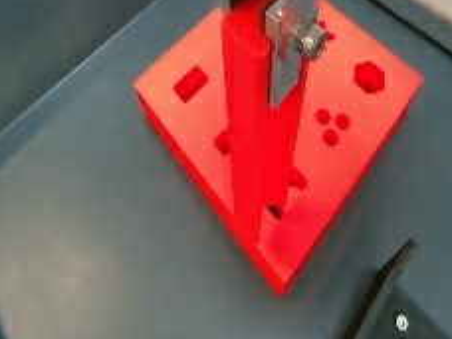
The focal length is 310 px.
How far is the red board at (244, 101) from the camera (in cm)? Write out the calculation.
Physical span ≈ 23.0 cm
Edge pixels: (174, 46), (354, 189)
Apparent span = √((354 − 174)² + (189 − 46)²) = 230 px
Depth = focal length × physical span ÷ apparent span = 310 × 23.0 ÷ 230 = 31.0 cm
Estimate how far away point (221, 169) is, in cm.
29.7
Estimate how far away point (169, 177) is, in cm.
35.0
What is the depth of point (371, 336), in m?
0.271
